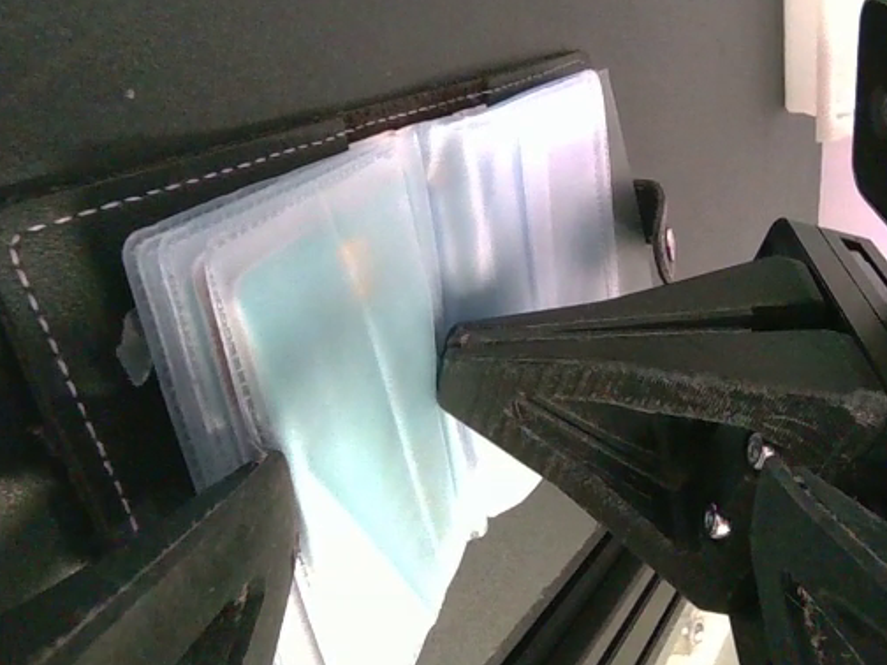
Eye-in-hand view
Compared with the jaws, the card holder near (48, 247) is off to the left.
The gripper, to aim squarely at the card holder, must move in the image up.
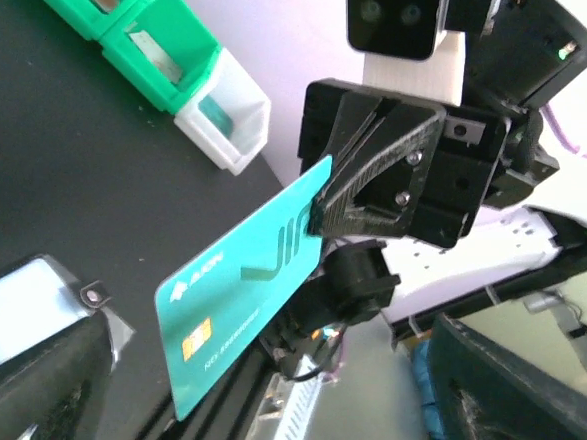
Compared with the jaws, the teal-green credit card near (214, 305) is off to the left.
